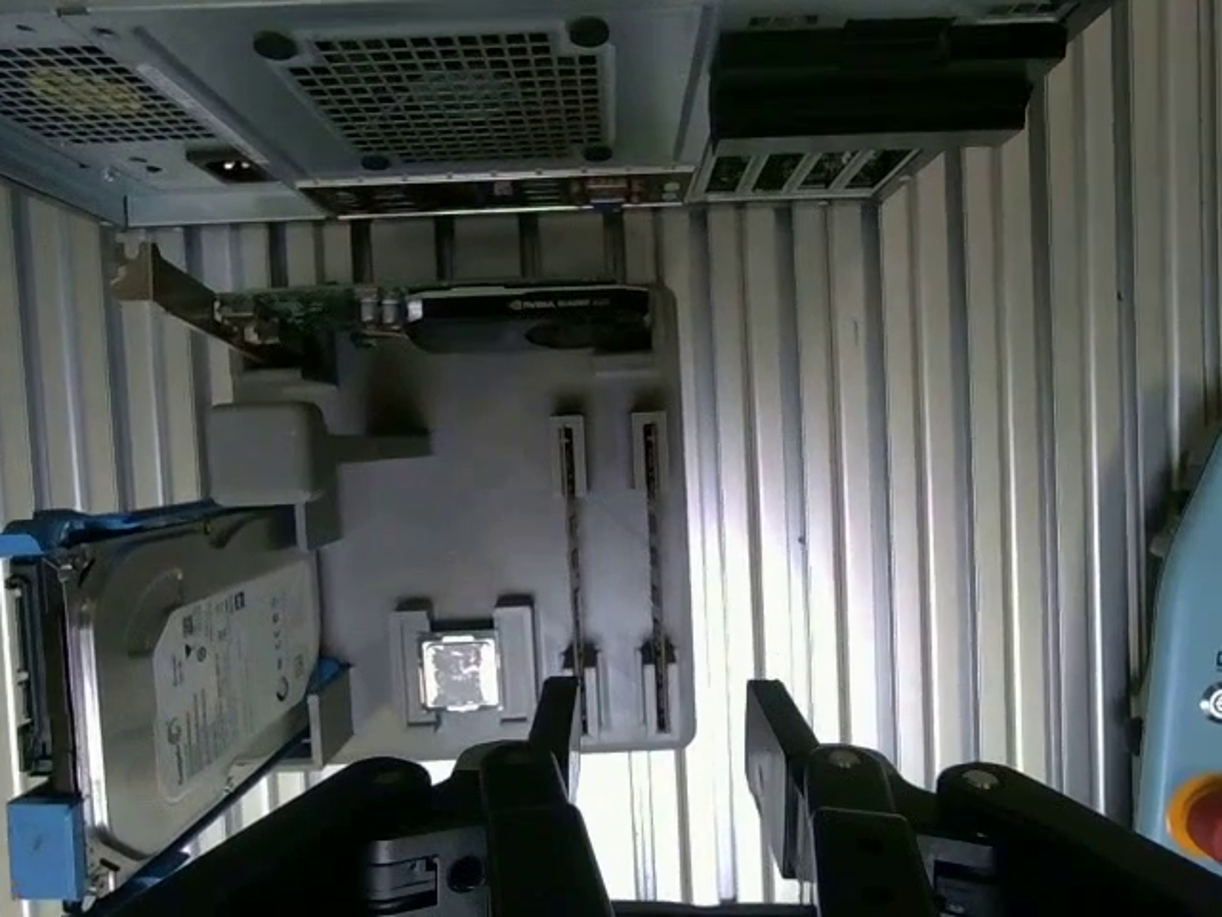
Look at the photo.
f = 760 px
For a 5 cm opening, is the processor chip narrow enough?

yes

Camera-wise, the graphics card or the ram, which is closer? Reply in plain English.

Comparing how far the graphics card and the ram are from the camera, the nearer is the graphics card.

